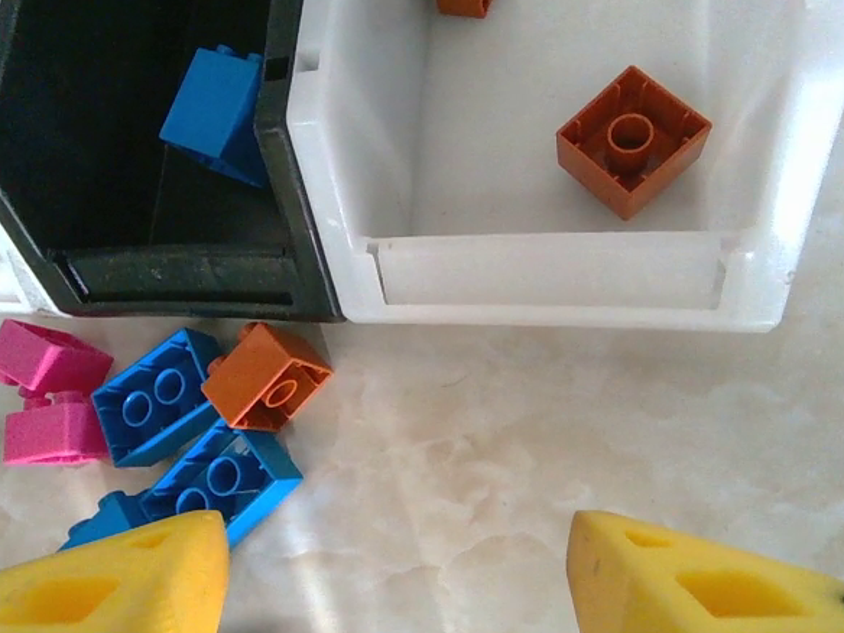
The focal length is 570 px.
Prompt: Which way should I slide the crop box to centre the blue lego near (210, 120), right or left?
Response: Left.

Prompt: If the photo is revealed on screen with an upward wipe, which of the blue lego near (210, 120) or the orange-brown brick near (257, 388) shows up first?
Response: The orange-brown brick.

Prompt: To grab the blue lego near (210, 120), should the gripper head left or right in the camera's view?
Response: Left.

